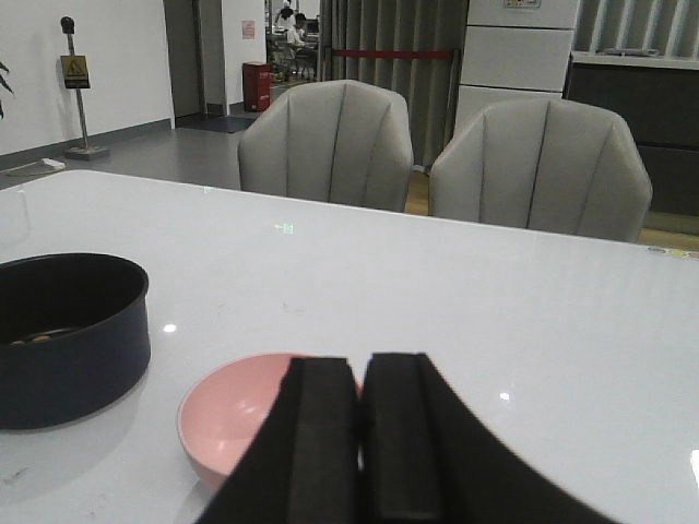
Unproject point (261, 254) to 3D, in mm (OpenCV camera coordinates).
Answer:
(-122, 8, 775)

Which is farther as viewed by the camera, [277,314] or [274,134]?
[274,134]

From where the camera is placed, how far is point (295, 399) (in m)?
0.099

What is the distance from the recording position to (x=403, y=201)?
53.24 inches

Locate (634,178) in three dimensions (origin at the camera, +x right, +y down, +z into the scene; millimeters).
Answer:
(610, -151, 1151)

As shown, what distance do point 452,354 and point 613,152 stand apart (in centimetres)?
86.3

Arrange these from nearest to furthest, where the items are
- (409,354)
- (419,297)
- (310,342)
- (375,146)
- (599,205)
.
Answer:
(409,354) < (310,342) < (419,297) < (599,205) < (375,146)

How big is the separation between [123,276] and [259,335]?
149 millimetres

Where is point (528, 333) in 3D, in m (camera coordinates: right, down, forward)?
(0.203, 0.094, 0.602)

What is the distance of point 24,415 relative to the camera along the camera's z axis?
426mm

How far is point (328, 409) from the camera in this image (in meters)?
0.095

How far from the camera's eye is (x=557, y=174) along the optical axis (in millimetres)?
1283

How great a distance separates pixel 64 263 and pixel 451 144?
96.3 centimetres

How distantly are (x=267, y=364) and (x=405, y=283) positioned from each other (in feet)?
0.992

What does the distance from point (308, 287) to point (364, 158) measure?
2.659ft

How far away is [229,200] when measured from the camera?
3.275 feet

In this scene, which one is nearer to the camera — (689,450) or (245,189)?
(689,450)

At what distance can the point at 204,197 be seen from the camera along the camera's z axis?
3.302 feet

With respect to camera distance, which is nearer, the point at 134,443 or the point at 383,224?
the point at 134,443

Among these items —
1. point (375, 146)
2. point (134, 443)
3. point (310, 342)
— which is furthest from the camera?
point (375, 146)

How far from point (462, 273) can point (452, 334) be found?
0.164 metres

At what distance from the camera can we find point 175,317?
0.605m

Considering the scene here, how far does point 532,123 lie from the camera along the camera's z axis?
1.308m
